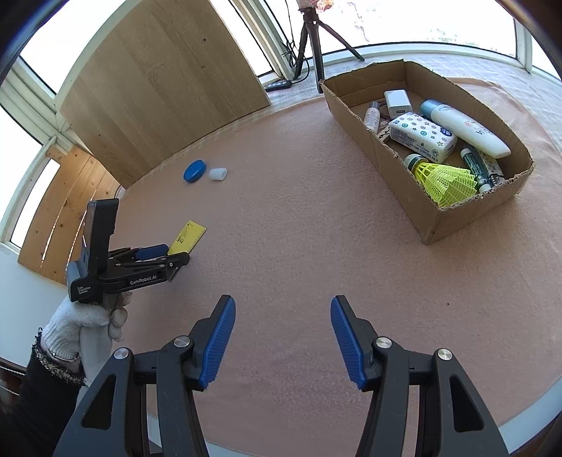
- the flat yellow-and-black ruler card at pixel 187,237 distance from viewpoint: 323 millimeters
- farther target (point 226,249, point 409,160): point 226,249
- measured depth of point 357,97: 268 millimeters
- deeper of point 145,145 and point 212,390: point 145,145
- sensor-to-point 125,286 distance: 175 millimeters
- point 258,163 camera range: 319 millimeters
